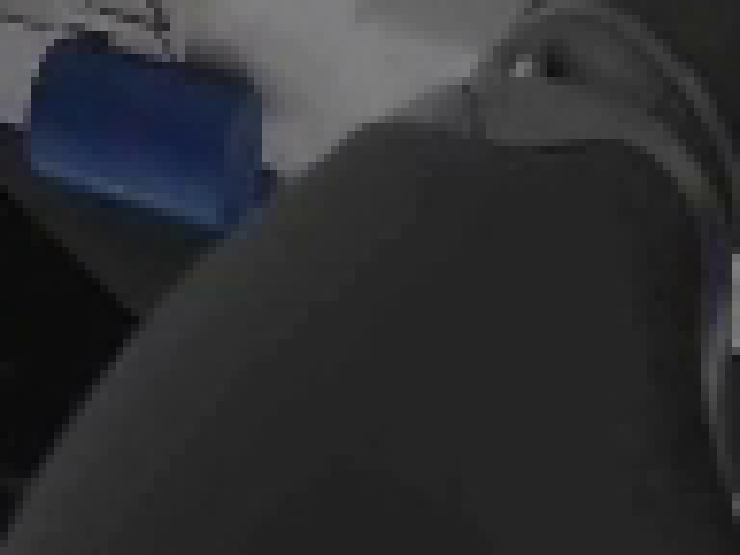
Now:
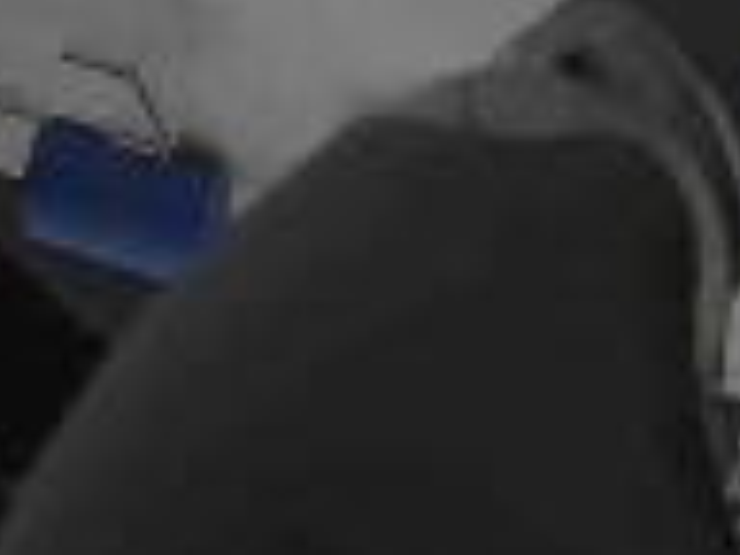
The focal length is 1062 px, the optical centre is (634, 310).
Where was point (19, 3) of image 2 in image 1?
out of view
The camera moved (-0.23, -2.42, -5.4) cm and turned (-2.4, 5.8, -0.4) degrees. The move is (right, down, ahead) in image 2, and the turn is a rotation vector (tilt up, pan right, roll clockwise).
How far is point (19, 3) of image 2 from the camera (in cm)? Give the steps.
In image 1: out of view, so can't triangulate
Depth by eye ≈ 20.3 cm
